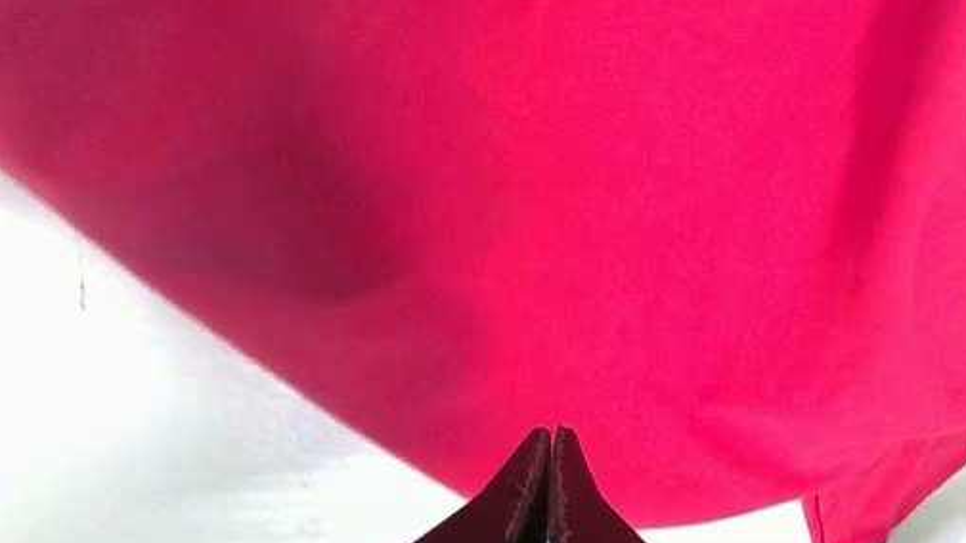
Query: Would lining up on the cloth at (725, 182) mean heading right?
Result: yes
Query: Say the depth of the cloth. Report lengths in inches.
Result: 8.5 in
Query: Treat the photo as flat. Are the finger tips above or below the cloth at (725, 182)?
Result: below
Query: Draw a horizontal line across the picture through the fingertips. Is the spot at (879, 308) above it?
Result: yes
